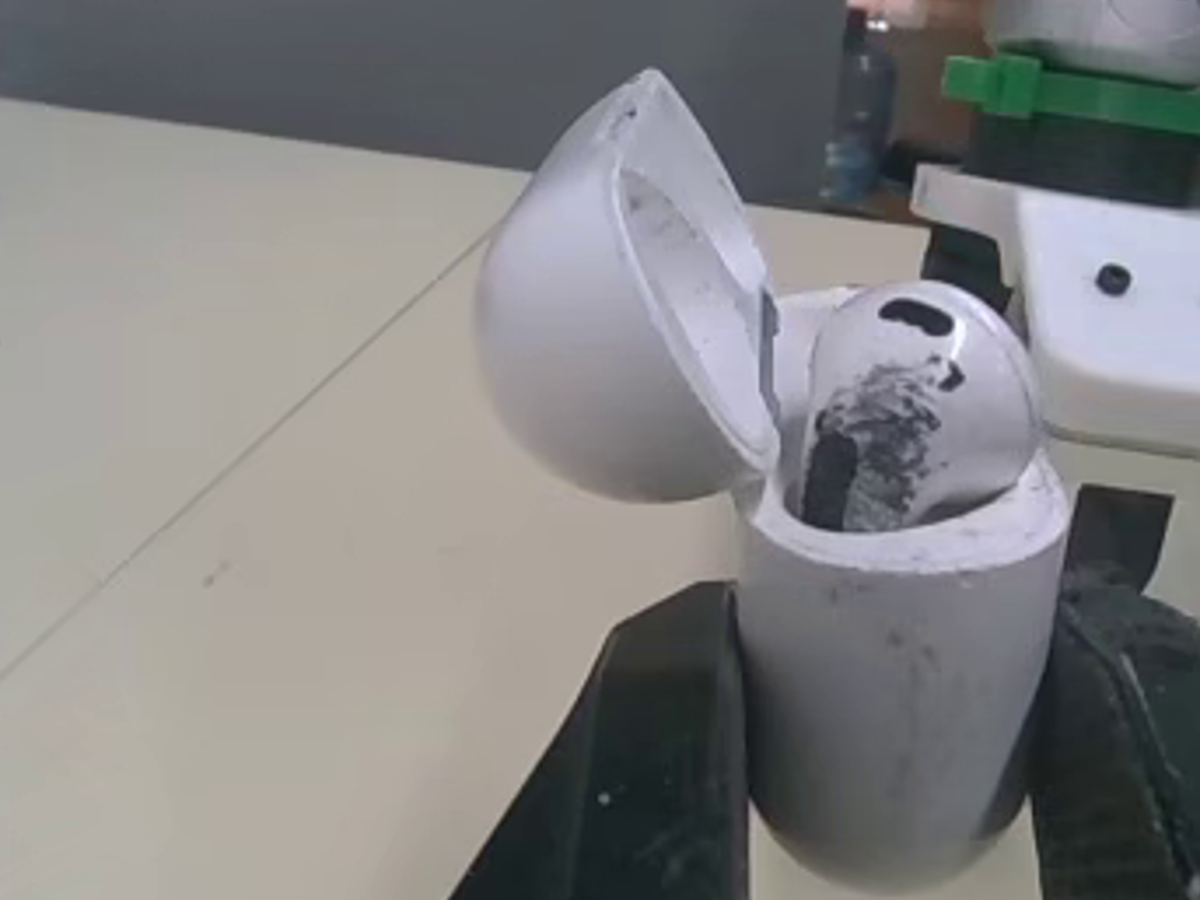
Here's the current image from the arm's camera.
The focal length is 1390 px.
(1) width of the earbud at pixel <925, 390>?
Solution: 1.3 cm
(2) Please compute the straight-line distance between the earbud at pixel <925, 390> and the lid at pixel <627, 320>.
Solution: 1.8 cm
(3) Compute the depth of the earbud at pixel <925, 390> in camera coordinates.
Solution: 7.9 cm
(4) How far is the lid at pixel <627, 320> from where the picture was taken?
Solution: 7.3 cm
